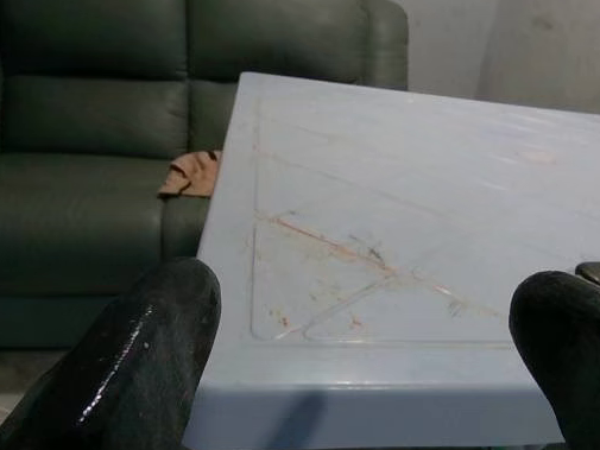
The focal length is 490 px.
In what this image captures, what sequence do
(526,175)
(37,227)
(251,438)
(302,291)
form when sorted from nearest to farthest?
(251,438), (302,291), (526,175), (37,227)

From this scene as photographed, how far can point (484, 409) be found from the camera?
0.716 feet

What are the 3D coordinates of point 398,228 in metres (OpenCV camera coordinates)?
(0.075, 0.003, 0.366)

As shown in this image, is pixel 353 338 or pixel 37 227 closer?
pixel 353 338

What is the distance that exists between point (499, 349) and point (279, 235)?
0.523 feet

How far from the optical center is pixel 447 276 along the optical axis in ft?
0.999

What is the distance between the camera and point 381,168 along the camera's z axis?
0.501m

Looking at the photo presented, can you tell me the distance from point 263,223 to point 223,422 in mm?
167

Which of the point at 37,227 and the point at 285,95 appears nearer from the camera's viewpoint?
the point at 285,95

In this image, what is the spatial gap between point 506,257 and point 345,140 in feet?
0.947

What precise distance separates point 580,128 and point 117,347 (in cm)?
87.4

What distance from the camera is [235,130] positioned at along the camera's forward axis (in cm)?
57.3

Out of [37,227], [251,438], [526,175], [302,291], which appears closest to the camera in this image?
[251,438]

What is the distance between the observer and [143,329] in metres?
0.071

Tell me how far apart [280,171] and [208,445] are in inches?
11.42

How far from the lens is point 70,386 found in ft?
0.202

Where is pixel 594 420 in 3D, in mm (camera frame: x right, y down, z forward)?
(46, 31, 72)

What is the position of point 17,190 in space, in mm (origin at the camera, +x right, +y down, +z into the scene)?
(-609, -73, 1088)

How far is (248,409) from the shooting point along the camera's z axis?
0.205 metres

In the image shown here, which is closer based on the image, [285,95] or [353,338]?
[353,338]

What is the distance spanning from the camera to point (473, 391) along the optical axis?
0.705ft

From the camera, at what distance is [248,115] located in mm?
646

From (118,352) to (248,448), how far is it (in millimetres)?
166
